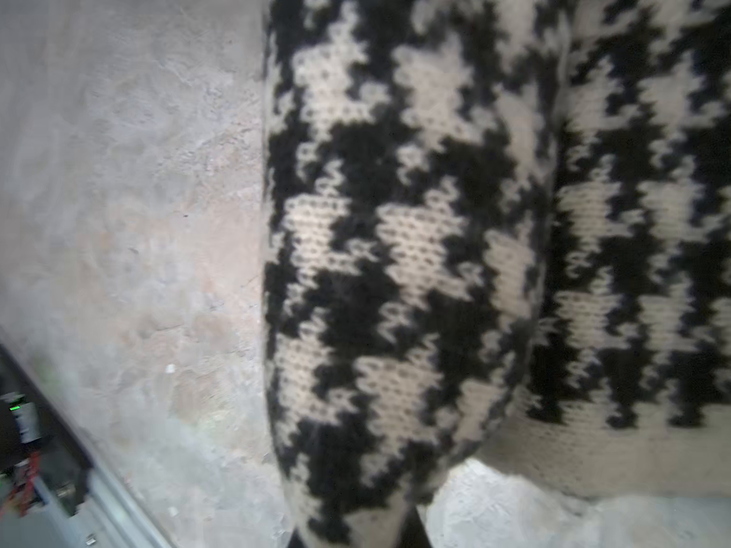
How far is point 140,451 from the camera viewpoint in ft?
0.796

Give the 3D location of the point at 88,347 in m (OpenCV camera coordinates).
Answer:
(-0.245, 0.061, 0.264)

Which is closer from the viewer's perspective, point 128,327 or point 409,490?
point 409,490

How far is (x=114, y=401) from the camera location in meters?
0.254

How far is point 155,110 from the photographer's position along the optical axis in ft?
0.670

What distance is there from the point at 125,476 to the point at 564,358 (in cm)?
34.5

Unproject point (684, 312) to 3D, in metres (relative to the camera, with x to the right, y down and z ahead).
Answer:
(0.100, 0.011, 0.098)

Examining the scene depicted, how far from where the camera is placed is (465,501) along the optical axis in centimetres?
13.7

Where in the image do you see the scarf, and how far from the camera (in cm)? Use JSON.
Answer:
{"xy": [387, 247], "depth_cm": 5.8}

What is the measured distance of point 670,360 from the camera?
99 millimetres

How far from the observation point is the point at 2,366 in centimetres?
32.1

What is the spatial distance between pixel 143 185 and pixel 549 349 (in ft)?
0.848

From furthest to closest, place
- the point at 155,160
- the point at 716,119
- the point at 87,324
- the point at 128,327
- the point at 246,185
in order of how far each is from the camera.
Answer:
the point at 87,324
the point at 128,327
the point at 155,160
the point at 246,185
the point at 716,119

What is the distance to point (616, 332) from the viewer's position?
10.1cm

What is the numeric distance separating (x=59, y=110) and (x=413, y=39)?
339mm

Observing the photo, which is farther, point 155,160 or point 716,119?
point 155,160

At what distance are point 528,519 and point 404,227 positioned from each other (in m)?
0.139

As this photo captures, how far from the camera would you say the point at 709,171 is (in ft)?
0.307
